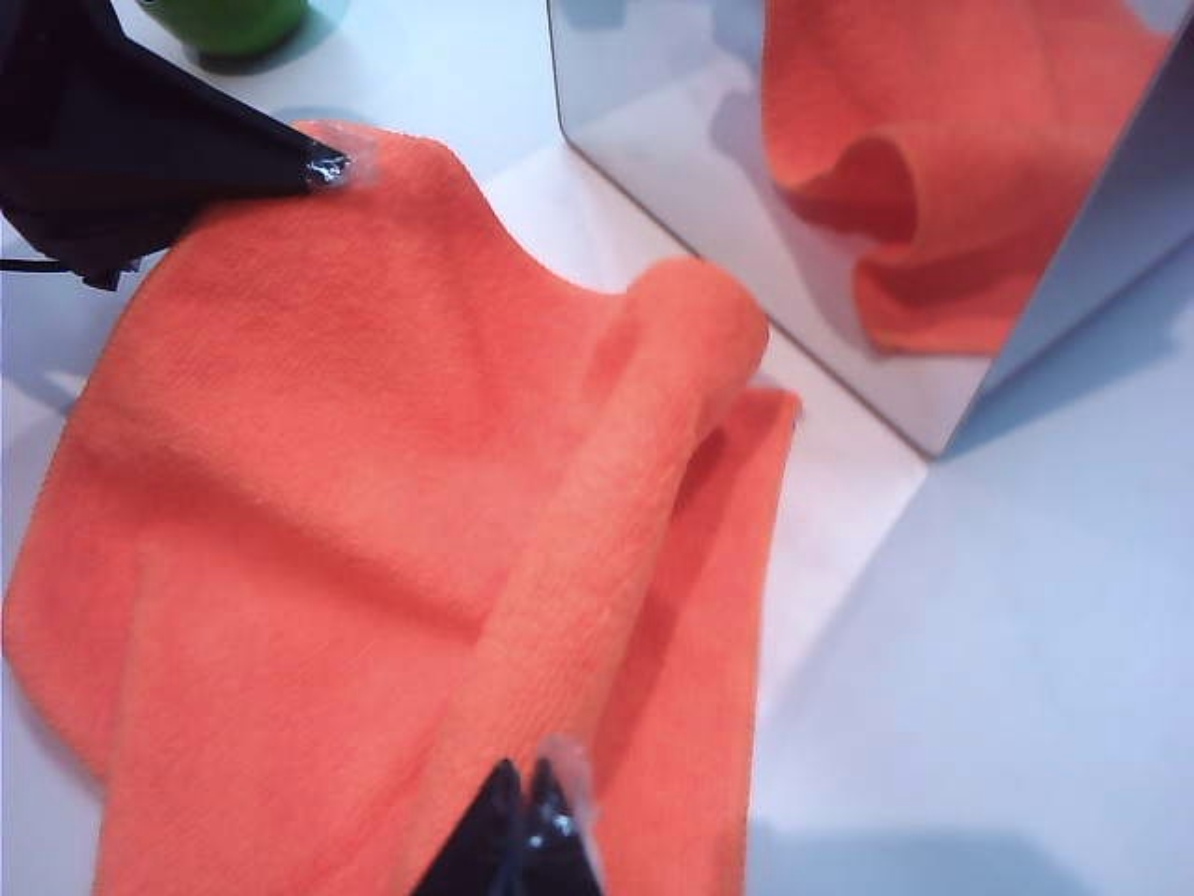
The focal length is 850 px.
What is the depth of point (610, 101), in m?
0.29
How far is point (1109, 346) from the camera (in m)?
0.27
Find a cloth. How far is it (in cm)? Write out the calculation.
Pixel: (403, 504)
Edge pixels: (43, 491), (762, 574)
Size in the image = √((762 - 43)² + (574 - 491)²) = 724 px
Actual size ≈ 21.9 cm
Distance = focal length × actual size / size in the image = 850 × 21.9 / 724 = 25.7 cm
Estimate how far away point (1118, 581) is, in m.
0.24
